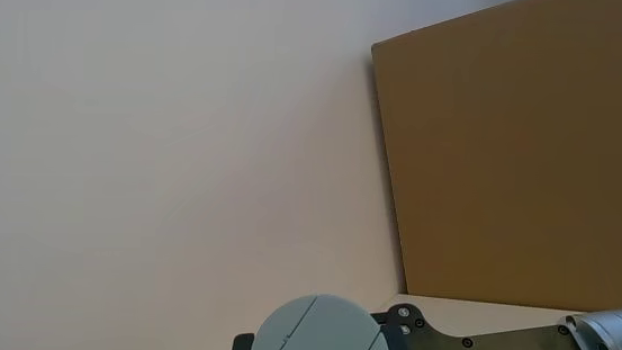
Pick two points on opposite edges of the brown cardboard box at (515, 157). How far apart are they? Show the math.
Physical size ≈ 52.4 cm
Edge pixels: (515, 1), (515, 303)
Size in pixels = 303 − 1 = 302 px
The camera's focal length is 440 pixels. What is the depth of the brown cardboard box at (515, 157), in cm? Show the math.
Depth = focal length × physical size ÷ size in pixels = 440 × 52.4 ÷ 302 = 76.3 cm
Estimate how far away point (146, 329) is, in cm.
51.0
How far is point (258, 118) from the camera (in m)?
0.658
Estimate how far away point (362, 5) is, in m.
0.887
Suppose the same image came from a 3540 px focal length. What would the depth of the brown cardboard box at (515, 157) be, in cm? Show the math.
Depth = focal length × physical size ÷ size in pixels = 3540 × 52.4 ÷ 302 = 614.2 cm
